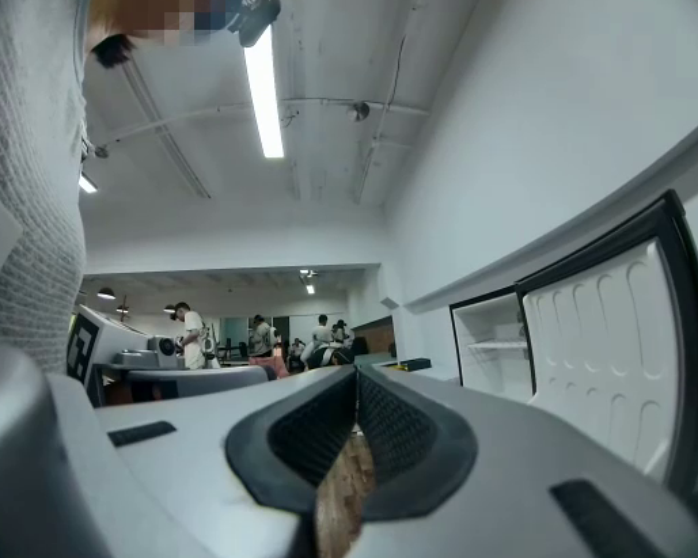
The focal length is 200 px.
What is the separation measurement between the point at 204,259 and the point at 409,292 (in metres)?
2.79

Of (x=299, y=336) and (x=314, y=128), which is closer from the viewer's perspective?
(x=314, y=128)

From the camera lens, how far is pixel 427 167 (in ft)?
6.00

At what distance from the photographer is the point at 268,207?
288.7cm

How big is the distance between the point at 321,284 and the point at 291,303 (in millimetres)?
861

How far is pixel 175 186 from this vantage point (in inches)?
95.79

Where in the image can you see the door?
(609, 348)

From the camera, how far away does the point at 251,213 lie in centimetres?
282.1

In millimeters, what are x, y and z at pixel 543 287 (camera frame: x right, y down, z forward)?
(399, 21, 327)

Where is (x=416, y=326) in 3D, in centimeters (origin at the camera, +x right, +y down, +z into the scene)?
(85.7, 61.4, 253.9)

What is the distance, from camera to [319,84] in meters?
1.34

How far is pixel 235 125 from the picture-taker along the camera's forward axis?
5.655ft

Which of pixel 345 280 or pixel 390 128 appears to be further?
pixel 345 280

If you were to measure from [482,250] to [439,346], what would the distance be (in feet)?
3.82

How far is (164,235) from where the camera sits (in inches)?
98.89

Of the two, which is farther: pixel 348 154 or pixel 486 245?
pixel 348 154

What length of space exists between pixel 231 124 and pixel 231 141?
250 millimetres

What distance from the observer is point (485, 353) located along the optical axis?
0.76 meters
